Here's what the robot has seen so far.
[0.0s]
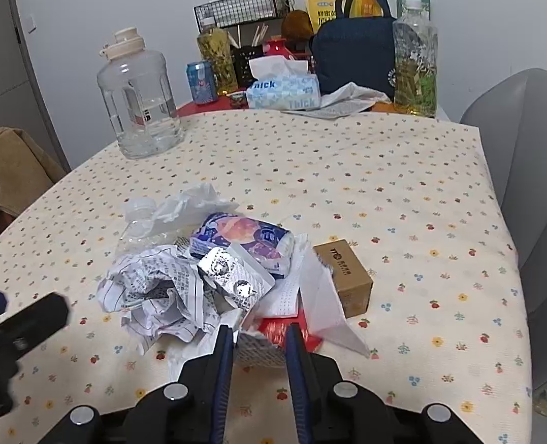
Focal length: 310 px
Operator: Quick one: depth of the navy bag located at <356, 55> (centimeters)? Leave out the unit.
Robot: 56.4
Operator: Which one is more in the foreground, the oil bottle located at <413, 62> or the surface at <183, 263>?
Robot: surface at <183, 263>
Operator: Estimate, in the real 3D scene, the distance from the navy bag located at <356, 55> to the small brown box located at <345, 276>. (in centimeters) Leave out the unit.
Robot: 54.9
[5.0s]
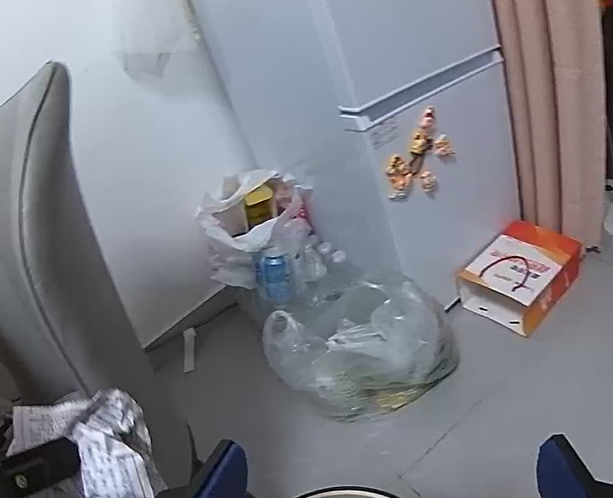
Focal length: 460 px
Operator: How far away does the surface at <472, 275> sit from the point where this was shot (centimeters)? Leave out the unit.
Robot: 102.9
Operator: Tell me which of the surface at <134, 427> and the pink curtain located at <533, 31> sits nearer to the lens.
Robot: surface at <134, 427>
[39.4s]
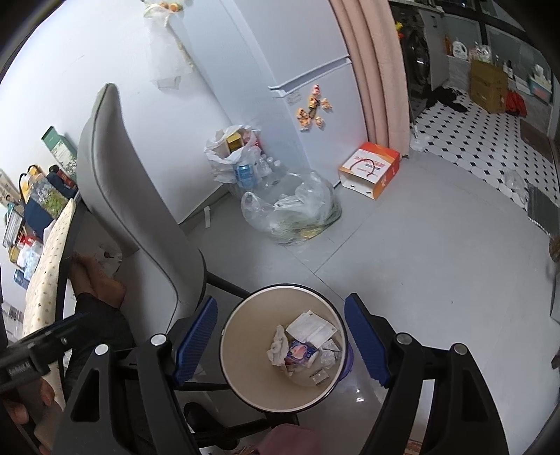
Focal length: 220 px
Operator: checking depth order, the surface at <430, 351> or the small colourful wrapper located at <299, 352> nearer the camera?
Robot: surface at <430, 351>
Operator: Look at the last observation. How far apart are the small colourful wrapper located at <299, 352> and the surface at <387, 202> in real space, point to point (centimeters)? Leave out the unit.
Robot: 73.4
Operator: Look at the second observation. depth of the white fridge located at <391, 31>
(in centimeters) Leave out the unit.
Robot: 75.1
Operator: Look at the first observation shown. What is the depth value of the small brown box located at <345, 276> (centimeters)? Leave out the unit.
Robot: 18.9
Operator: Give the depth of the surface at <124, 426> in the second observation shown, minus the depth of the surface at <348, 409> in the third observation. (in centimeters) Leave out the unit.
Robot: -32.8
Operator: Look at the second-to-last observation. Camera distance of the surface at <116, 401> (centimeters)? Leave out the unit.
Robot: 20.0
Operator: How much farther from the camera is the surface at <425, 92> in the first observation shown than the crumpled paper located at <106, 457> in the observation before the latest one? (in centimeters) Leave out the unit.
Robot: 32.3
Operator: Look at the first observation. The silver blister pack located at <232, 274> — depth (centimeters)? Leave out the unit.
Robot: 17.6
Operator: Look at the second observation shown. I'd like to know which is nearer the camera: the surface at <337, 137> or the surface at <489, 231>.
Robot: surface at <337, 137>
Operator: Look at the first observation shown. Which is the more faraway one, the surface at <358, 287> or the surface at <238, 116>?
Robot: surface at <238, 116>
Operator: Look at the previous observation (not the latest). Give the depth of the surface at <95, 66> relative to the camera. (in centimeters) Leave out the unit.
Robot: 99.4
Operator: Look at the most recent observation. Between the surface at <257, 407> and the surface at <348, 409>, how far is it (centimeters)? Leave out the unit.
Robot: 44.6
